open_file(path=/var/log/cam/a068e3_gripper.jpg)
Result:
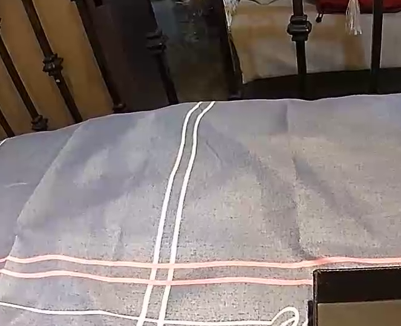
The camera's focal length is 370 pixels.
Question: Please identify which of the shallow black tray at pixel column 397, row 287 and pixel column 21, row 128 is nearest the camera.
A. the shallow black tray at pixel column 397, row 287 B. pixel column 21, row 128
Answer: A

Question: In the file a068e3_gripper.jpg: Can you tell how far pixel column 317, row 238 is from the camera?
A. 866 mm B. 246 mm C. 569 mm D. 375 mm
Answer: B

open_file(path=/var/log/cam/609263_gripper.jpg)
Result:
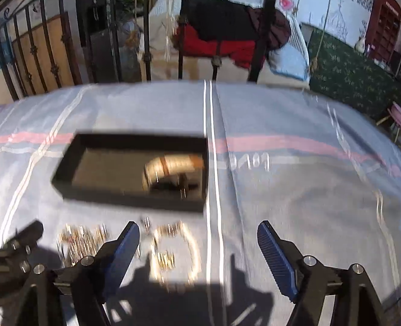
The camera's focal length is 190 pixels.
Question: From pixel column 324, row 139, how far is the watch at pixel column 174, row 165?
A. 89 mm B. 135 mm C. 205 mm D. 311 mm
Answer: D

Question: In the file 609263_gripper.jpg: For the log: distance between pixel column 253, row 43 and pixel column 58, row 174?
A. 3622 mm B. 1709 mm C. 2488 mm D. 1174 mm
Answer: D

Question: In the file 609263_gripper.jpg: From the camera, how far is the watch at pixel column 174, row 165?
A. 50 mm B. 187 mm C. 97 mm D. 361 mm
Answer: B

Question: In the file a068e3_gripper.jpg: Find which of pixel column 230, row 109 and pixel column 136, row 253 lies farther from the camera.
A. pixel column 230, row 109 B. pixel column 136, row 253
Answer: A

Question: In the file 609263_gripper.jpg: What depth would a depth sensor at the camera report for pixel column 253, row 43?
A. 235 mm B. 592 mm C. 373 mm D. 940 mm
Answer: D

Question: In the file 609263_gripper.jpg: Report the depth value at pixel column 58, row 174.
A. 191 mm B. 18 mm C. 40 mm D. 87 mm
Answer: A

